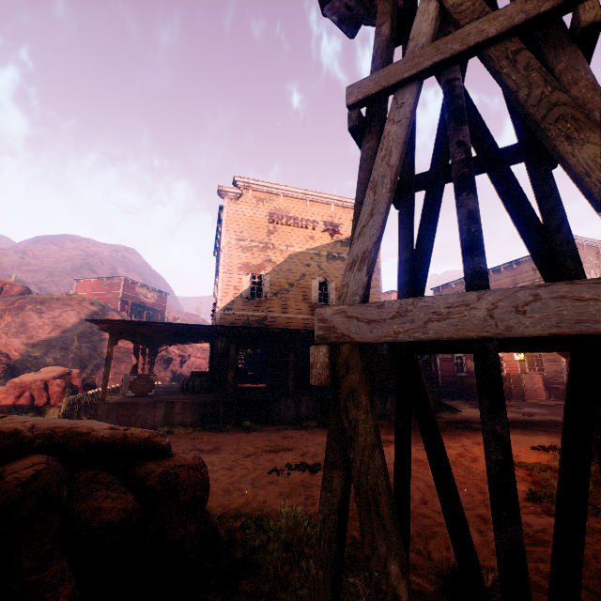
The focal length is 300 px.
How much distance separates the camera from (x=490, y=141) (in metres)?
2.31

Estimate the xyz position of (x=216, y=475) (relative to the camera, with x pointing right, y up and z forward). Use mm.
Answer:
(-1699, -3540, 6074)

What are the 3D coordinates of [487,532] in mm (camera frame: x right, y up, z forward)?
(2421, -3003, 3883)

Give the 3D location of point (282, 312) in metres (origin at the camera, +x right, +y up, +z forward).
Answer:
(-1.03, -0.66, 16.83)

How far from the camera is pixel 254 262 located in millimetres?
16906

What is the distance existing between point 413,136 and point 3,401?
18570mm

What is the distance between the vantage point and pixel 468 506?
4.77m

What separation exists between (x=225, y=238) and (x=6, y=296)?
2316cm

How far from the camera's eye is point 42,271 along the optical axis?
67750 mm

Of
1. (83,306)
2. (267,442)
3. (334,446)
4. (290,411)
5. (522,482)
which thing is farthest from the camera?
(83,306)

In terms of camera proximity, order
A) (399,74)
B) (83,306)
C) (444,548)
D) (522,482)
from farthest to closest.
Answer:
1. (83,306)
2. (522,482)
3. (444,548)
4. (399,74)

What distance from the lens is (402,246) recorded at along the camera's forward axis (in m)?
2.48

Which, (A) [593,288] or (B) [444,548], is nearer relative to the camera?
(A) [593,288]

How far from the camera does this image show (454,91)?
200cm

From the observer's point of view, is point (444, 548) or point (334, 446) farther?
point (444, 548)

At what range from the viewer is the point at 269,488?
5465mm

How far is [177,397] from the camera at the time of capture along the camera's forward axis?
11781 mm

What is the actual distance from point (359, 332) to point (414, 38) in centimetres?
172

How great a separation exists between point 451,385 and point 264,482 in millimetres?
19789

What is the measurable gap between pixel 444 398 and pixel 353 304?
914 inches

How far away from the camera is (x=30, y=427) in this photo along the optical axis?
7.63ft

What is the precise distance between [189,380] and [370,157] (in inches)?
560

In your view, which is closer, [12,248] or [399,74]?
[399,74]
